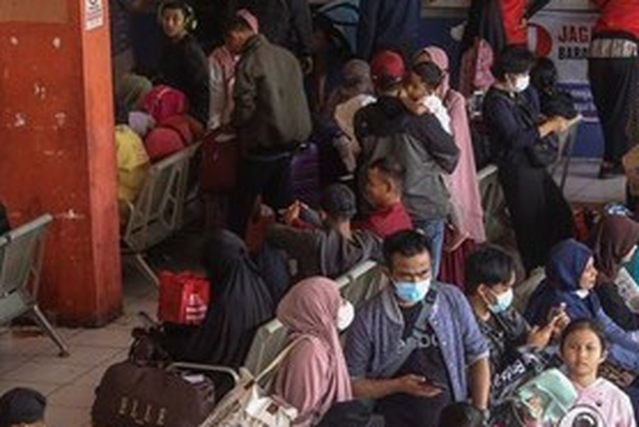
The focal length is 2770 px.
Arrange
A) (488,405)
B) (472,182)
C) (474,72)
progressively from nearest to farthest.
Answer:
1. (488,405)
2. (472,182)
3. (474,72)

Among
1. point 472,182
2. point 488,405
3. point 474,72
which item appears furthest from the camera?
point 474,72

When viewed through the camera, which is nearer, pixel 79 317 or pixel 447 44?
pixel 79 317

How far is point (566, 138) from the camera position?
1833 cm

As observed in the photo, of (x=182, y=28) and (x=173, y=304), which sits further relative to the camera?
(x=182, y=28)

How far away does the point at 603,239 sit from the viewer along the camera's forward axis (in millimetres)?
13521

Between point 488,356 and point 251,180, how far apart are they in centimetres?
500

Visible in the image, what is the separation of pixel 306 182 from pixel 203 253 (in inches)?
143

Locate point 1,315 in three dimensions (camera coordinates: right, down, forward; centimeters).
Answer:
(-174, 56, 1510)

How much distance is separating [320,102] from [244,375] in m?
8.25

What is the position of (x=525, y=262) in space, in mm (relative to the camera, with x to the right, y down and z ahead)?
(1231, 296, 16603)

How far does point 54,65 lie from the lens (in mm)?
15758

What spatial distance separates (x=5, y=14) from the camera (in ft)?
51.9

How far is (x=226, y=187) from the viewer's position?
17.0 metres

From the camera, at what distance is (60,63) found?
15751mm

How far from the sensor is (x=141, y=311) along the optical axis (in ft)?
53.4

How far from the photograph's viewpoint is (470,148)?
16.1m

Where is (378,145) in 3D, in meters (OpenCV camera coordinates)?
(0.32, -0.37, 15.10)

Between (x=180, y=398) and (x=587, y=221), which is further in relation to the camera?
(x=587, y=221)

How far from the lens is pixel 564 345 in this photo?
10821 mm

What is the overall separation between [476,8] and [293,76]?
2.56 meters

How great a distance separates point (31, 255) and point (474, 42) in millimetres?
4790

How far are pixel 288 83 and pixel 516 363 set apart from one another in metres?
4.98
